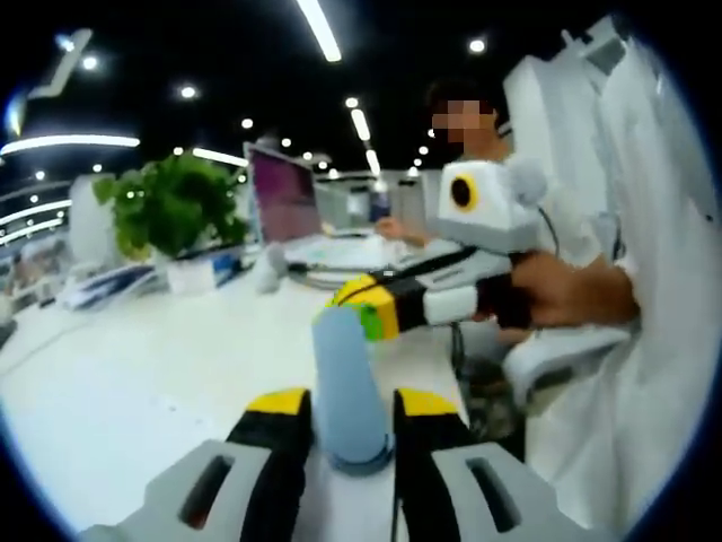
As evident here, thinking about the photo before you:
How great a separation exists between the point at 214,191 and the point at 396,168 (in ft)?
17.89

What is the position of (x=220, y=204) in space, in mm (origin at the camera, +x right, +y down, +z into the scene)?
(-282, -147, 407)

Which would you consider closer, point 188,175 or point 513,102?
point 188,175

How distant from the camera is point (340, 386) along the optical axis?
0.266 ft

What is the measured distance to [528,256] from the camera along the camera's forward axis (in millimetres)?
137

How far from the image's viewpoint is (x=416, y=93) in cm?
287.2

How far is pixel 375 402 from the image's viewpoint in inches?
3.07

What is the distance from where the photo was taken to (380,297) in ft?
0.41

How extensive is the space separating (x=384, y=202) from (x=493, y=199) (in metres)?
5.58

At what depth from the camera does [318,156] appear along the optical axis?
16.385 ft

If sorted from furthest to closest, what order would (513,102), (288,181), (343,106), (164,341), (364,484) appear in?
(343,106) > (513,102) > (288,181) > (164,341) > (364,484)

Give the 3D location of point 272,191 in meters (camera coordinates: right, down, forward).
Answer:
(-0.196, -0.192, 0.482)

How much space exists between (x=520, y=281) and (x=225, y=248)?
439mm

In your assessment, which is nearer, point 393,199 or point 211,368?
point 211,368

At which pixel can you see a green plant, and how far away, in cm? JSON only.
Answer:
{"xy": [169, 203], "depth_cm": 28.8}

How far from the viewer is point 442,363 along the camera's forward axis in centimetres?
15.7

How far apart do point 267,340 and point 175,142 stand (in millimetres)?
5357

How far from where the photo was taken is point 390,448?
0.282 feet

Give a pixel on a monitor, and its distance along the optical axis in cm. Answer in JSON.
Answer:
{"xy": [282, 194], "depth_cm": 52.6}

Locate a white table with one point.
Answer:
(135, 384)
